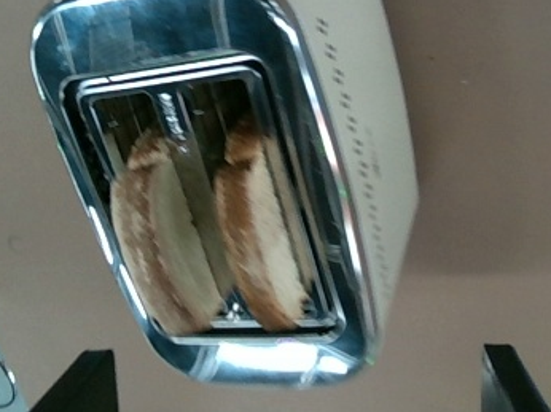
| the slice at x=158, y=239 measured length (millimetres) | 96 |
